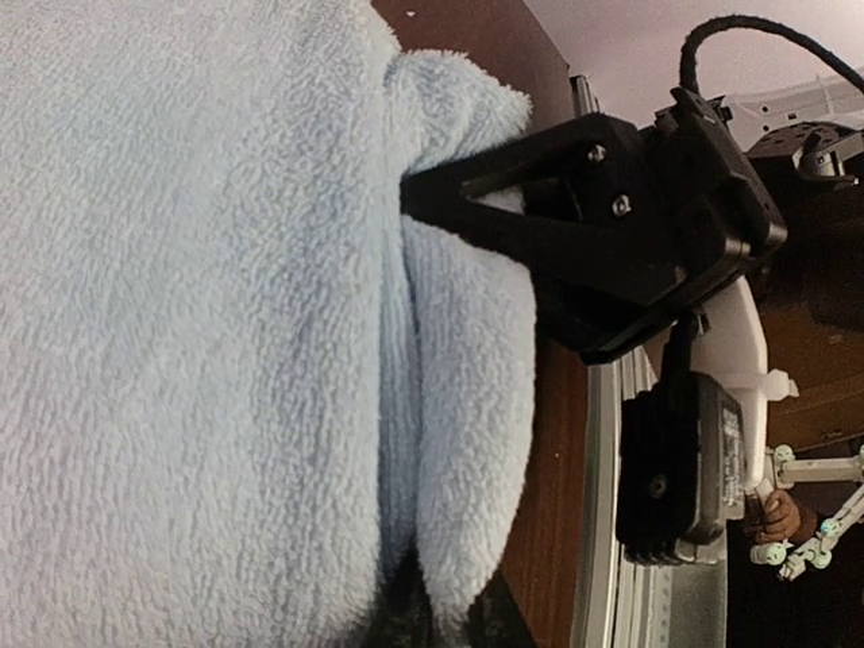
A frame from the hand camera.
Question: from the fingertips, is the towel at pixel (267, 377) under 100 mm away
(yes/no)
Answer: Yes.

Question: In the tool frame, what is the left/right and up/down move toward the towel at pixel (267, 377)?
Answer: Left 33 mm, up 48 mm.

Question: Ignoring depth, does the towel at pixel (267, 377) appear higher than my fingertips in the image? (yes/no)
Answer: Yes.

